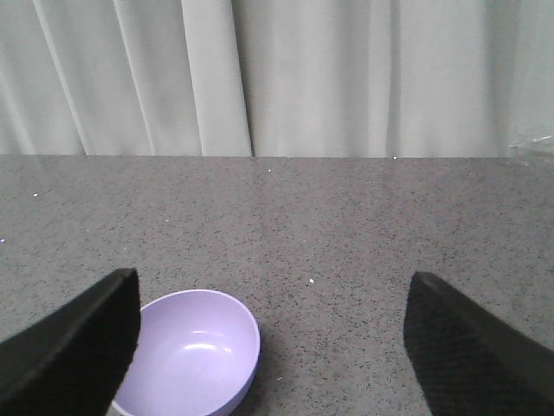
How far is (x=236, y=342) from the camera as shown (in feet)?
1.306

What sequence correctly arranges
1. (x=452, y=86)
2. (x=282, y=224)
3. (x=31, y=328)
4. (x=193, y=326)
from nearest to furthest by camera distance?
(x=31, y=328)
(x=193, y=326)
(x=282, y=224)
(x=452, y=86)

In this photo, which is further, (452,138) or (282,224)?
(452,138)

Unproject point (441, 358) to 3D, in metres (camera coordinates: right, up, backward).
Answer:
(0.038, -0.038, -0.098)

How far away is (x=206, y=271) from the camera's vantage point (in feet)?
1.717

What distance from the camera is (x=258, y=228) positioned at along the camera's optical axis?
590 mm

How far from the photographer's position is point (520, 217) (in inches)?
22.49

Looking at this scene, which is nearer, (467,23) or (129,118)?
(467,23)

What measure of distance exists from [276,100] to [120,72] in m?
0.274

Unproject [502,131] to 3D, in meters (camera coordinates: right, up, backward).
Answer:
(0.374, 0.103, -0.705)

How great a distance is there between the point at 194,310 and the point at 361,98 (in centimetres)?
44.9

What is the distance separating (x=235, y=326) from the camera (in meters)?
0.404

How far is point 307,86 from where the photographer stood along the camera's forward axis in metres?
0.703

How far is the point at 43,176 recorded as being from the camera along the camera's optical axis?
789 millimetres

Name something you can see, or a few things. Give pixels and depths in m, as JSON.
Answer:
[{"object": "bowl", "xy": [195, 351], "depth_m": 0.409}]

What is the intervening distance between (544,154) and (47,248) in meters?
0.775

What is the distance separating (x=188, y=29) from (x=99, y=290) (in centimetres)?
64.1

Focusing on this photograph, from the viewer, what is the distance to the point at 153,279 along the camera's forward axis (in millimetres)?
519
